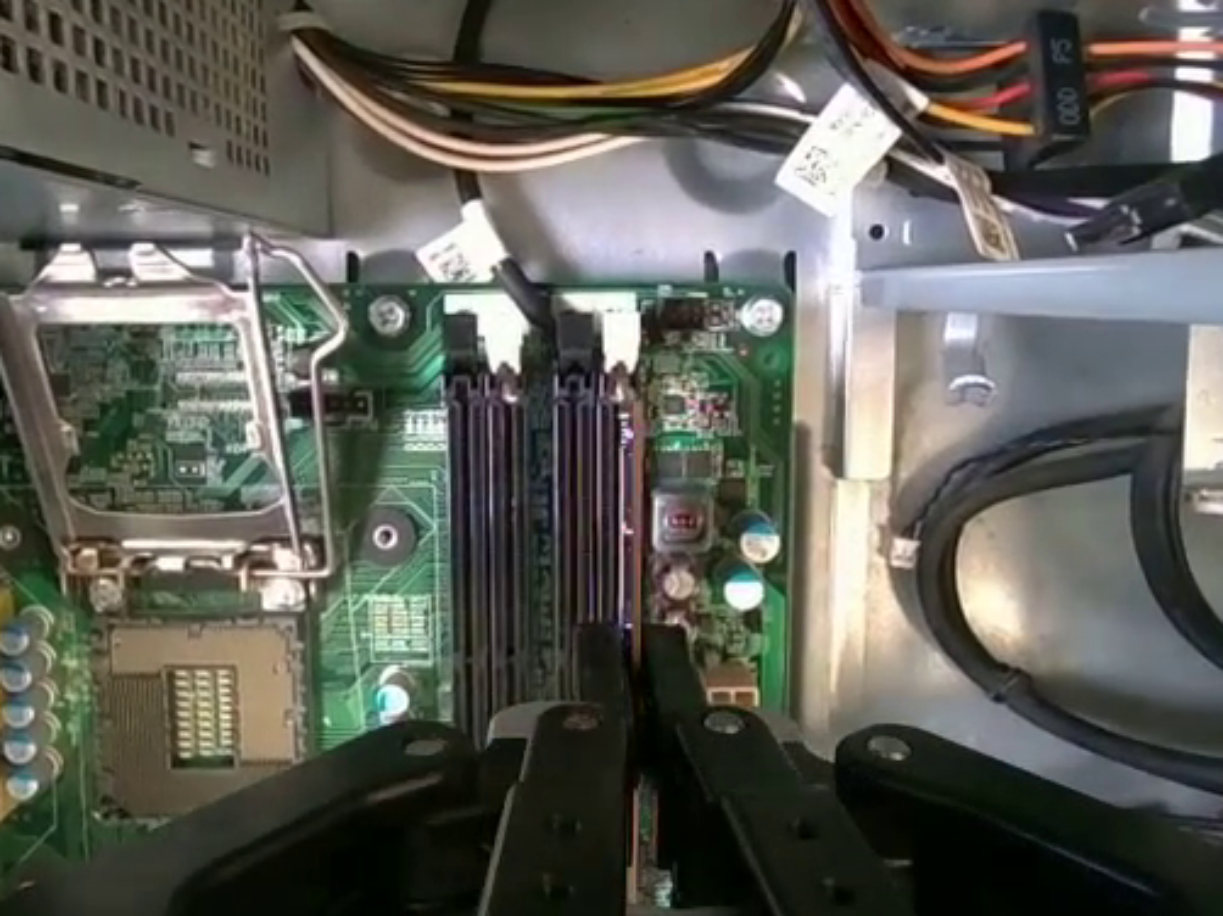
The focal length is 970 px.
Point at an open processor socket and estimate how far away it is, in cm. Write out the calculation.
Position in the image: (198, 710)
Edges: (98, 718), (300, 718)
Span in the image = 300 - 98 = 202 px
Real span ≈ 4.1 cm
Distance from the camera = focal length * real span / span in the image = 970 * 4.1 / 202 = 19.7 cm
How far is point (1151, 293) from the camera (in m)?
0.096
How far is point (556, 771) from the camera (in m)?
0.102
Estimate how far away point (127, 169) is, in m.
0.102
